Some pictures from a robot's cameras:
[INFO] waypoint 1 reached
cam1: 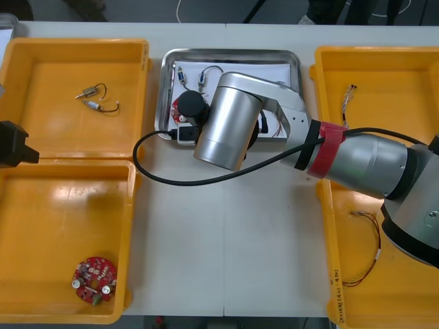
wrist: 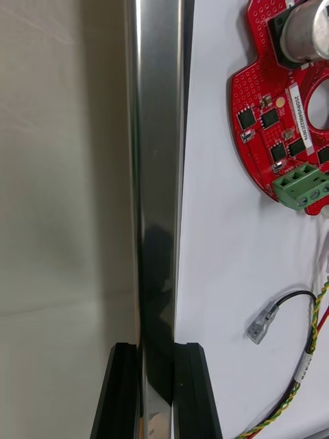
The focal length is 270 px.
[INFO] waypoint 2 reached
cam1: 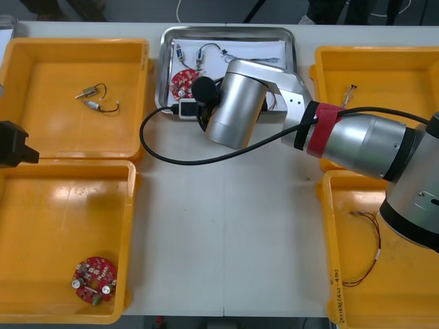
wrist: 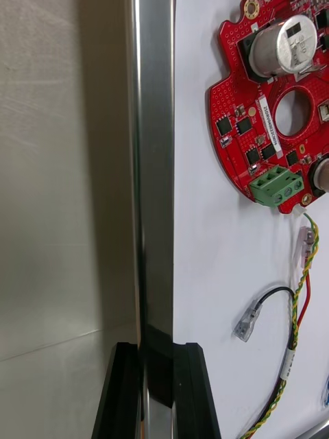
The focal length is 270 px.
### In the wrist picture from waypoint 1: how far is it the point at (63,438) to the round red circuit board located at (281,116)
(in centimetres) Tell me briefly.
19.2cm or so.

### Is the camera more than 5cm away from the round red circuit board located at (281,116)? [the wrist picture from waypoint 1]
Yep

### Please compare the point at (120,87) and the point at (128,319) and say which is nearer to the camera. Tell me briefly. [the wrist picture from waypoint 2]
Closer: the point at (120,87)

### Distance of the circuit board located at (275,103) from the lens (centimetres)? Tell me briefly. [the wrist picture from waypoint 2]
I'd estimate 11.9cm.

